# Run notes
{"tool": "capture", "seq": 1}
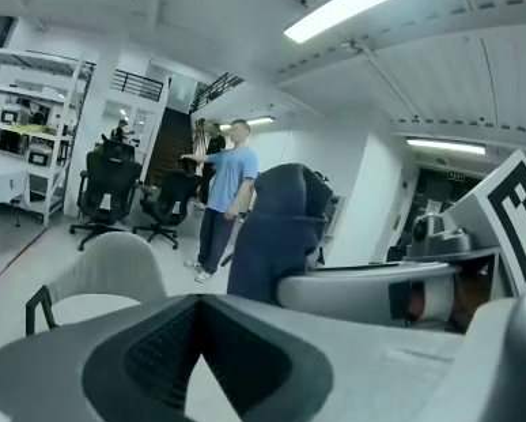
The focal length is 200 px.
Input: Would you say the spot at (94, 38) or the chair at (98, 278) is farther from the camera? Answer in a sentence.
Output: In terms of distance to the camera, between the spot at (94, 38) and the chair at (98, 278) the larger belongs to the spot at (94, 38).
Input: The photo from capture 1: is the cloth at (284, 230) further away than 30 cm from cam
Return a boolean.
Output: False
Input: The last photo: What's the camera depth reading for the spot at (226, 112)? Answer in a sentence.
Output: The depth of the spot at (226, 112) is 537 cm.
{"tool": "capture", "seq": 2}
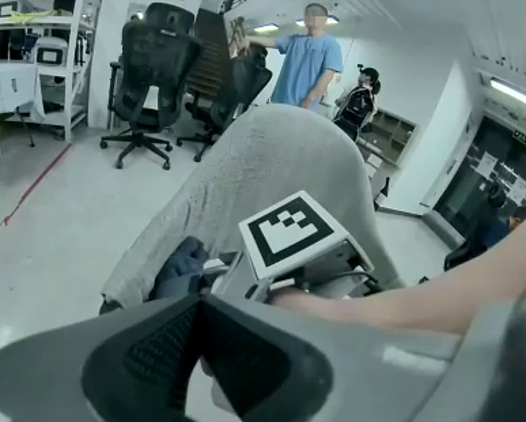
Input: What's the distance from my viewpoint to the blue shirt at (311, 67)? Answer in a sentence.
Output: The distance between the lens and the blue shirt at (311, 67) is 130 cm.
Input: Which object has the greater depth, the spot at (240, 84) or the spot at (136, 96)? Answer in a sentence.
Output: Of the spot at (240, 84) and the spot at (136, 96), the camera is farther from the spot at (240, 84).
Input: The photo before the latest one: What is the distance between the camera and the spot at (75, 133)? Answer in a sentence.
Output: The depth of the spot at (75, 133) is 171 cm.
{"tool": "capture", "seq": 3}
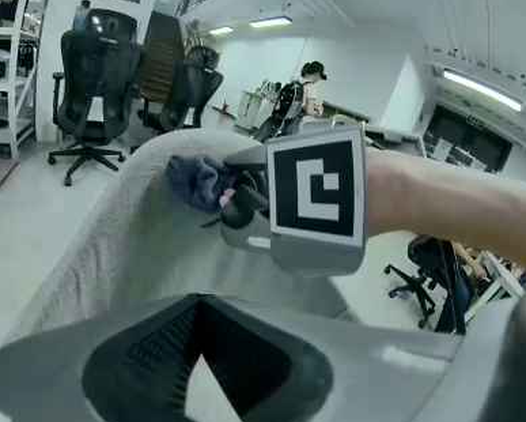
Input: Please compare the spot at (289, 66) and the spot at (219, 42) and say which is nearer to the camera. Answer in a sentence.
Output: Comparing how far the spot at (289, 66) and the spot at (219, 42) are from the camera, the nearer is the spot at (289, 66).
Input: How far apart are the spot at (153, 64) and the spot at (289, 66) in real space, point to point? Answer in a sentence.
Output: The distance from the spot at (153, 64) to the spot at (289, 66) is 292 cm.
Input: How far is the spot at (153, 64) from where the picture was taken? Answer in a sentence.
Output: The spot at (153, 64) sits 342 cm from the camera.
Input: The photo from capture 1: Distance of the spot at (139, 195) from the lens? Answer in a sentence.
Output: The spot at (139, 195) is at a depth of 232 cm.
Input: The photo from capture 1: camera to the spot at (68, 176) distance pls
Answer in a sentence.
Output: The depth of the spot at (68, 176) is 176 cm.
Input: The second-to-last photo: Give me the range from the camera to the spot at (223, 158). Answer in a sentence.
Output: Looking through the camera, the spot at (223, 158) is about 26 cm away.
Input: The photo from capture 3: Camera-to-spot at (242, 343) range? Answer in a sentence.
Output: Looking through the camera, the spot at (242, 343) is about 8 cm away.
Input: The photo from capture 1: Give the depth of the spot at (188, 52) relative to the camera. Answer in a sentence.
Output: Looking through the camera, the spot at (188, 52) is about 221 cm away.
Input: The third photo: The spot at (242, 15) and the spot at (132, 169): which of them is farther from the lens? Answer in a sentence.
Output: When the spot at (242, 15) and the spot at (132, 169) are compared by camera distance, the farther is the spot at (242, 15).
